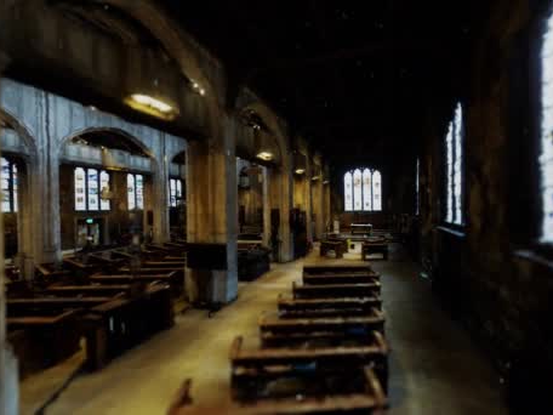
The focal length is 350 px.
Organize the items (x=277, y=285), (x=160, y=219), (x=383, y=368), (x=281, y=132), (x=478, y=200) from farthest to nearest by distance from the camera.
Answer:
1. (x=160, y=219)
2. (x=281, y=132)
3. (x=277, y=285)
4. (x=478, y=200)
5. (x=383, y=368)

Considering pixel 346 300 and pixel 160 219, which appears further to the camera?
pixel 160 219

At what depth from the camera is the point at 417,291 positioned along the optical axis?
7911 millimetres

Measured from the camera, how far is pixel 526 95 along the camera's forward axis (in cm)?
347

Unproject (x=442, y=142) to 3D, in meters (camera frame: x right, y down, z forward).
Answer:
(3.77, -1.47, 7.71)

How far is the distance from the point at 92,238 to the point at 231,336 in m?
18.3

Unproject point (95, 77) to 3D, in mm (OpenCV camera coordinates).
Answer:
(-2172, -1568, 4323)

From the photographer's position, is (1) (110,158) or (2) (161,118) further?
(1) (110,158)

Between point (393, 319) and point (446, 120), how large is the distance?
427cm

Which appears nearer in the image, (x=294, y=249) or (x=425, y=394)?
(x=425, y=394)

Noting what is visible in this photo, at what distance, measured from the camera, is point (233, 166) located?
7.81 m

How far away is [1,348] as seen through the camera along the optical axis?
294cm

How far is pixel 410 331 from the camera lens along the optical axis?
5330mm

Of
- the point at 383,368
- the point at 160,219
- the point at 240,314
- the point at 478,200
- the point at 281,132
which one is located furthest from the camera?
the point at 160,219

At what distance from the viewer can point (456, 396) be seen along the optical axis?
3434 millimetres

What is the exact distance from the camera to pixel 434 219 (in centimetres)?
841

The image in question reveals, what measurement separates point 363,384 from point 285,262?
939cm

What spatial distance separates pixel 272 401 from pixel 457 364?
2.79 m

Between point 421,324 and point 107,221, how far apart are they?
20.7 metres

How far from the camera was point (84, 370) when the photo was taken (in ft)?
14.8

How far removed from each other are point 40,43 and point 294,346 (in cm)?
421

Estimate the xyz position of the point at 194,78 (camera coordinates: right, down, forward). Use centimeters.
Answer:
(-152, -242, 662)

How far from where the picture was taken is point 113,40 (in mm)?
4515
